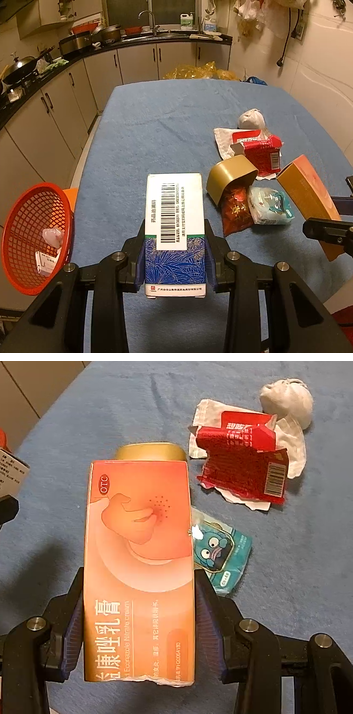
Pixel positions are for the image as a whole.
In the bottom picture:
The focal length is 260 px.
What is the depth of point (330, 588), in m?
0.17
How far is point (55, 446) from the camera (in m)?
0.33
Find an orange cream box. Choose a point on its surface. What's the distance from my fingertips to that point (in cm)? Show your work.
Where the fingertips would meet: pixel (141, 577), depth ≈ 12.9 cm
Orange cream box: pixel (140, 566), depth ≈ 10.4 cm
Ahead = object depth - fingertip depth = 10.4 - 12.9 = -2.5 cm
Right of the fingertips ≈ 0.0 cm
Down from the fingertips ≈ -1.2 cm
Total distance = sqrt(ahead^2 + right^2 + down^2) = sqrt((-2.5)^2 + 0.0^2 + (-1.2)^2) = 2.8 cm
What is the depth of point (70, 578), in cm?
23.4
